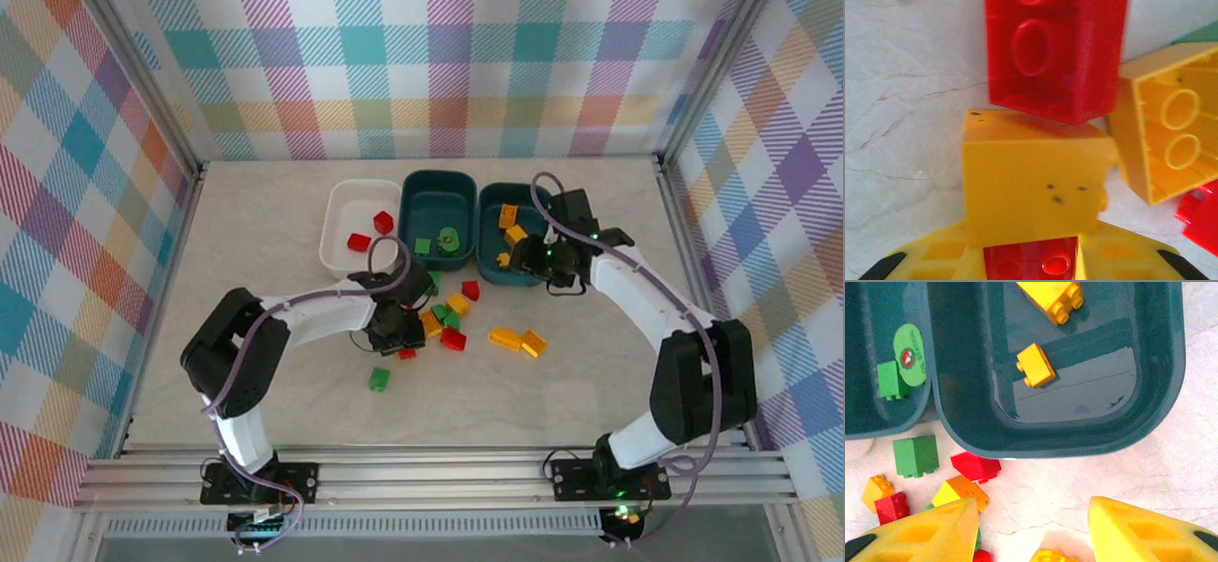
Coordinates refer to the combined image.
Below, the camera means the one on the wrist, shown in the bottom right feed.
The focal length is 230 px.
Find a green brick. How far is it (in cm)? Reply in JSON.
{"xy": [916, 456], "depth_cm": 24.0}
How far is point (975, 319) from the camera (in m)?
0.219
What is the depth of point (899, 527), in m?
0.067
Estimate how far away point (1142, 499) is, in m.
0.183
